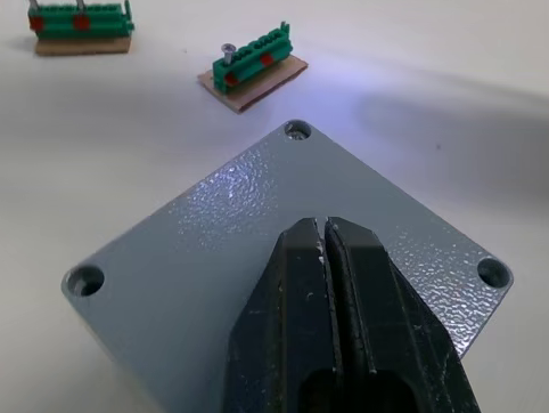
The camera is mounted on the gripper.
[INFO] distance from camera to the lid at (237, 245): 11 cm
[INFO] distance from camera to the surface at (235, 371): 6 cm
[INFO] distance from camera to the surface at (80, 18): 21 cm
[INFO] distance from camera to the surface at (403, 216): 12 cm
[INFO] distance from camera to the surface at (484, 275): 11 cm
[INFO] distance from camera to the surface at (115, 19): 22 cm
